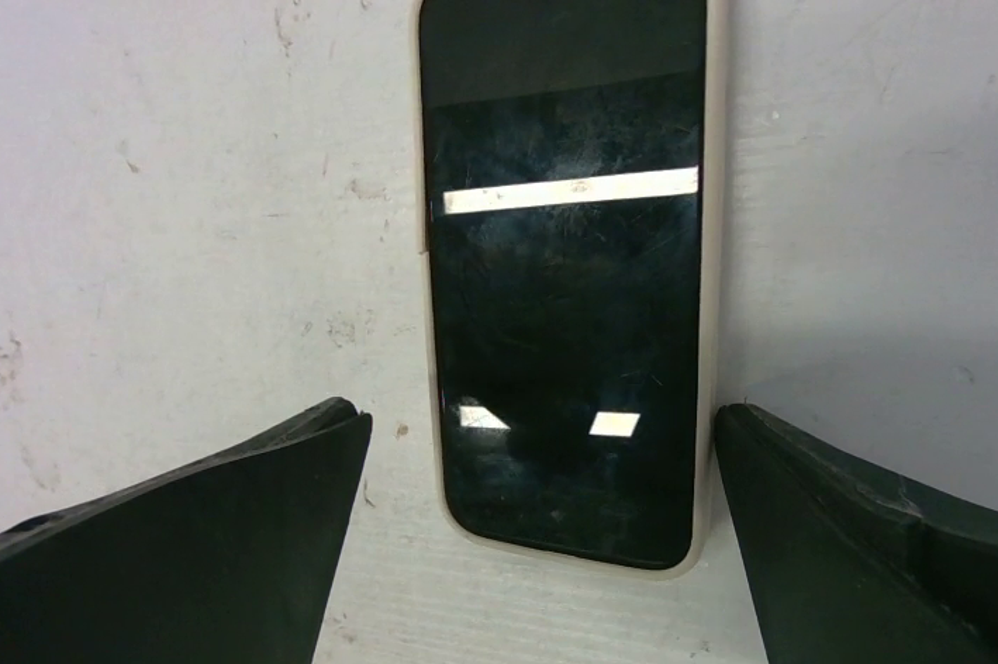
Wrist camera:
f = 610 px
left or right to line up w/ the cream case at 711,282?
right

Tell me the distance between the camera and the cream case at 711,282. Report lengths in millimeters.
141

